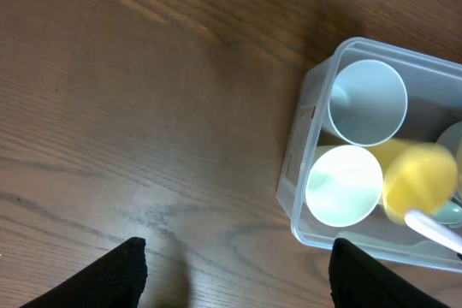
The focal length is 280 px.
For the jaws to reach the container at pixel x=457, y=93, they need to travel twenty-four centimetres to the right, zero centimetres up and twenty-three centimetres forward.
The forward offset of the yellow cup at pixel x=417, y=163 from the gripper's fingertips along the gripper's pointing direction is seventeen centimetres.
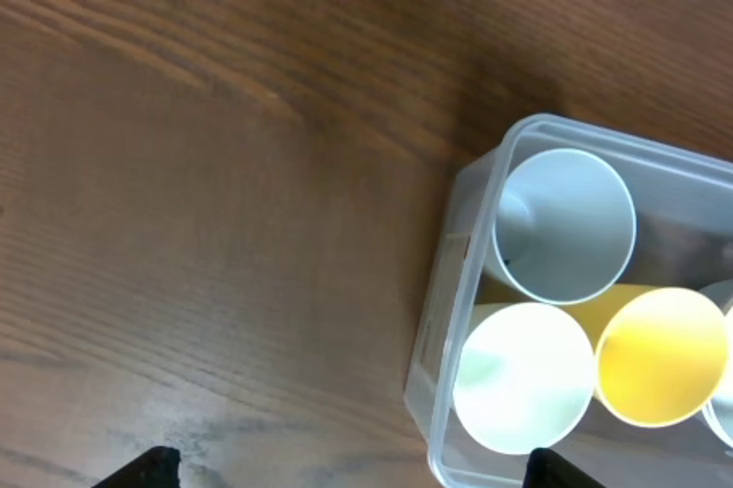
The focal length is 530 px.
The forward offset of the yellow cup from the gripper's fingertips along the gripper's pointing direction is seventeen centimetres.
